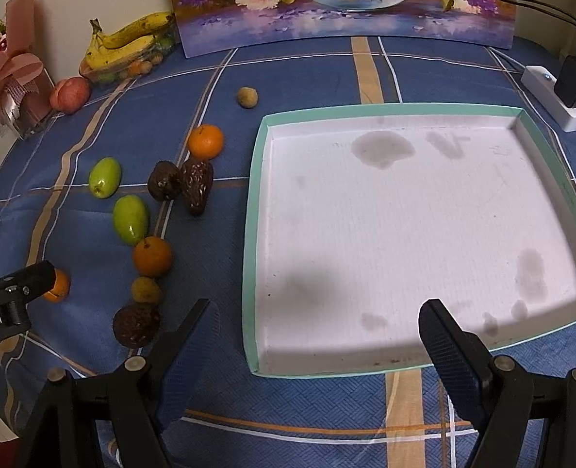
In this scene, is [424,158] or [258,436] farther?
[424,158]

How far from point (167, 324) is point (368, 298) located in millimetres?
158

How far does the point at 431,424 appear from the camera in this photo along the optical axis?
149mm

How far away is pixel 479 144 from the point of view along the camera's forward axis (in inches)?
9.79

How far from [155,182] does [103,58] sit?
1.307ft

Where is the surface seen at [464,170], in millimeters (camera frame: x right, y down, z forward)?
(164, -59, 238)

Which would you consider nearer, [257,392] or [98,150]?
[257,392]

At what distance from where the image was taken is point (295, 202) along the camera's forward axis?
0.25 metres

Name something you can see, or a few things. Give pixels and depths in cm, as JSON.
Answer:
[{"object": "tray", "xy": [252, 259], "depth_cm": 21.0}, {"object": "table", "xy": [416, 395], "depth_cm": 16.3}]

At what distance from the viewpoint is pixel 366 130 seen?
27.8 cm

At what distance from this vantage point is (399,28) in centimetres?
36.5

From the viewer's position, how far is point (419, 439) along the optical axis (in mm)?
145

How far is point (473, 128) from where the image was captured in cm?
26.0

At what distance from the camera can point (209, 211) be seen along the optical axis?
0.27 meters

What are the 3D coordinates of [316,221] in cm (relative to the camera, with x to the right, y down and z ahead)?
(2.3, -1.0, 23.9)

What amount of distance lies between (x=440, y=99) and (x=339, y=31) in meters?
0.22

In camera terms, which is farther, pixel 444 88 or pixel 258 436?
pixel 444 88

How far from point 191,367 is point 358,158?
23.1 centimetres
